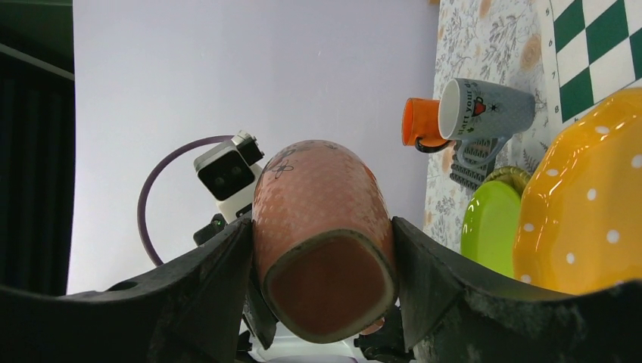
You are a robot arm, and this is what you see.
How far would I have to move to get from point column 189, row 60 to point column 76, row 242 in a straight line? Use cm. Just the number.
Answer:
57.2
Is point column 595, row 200 less than 10 cm from the camera? (yes/no)
Answer:
No.
Using depth, how far is point column 474, row 122 from point column 600, row 136? Use cm. Just the number.
Answer:
14.5
Please compute the straight-line distance between point column 595, row 200 and point column 181, row 280. Use cm. Just the number.
Answer:
25.0
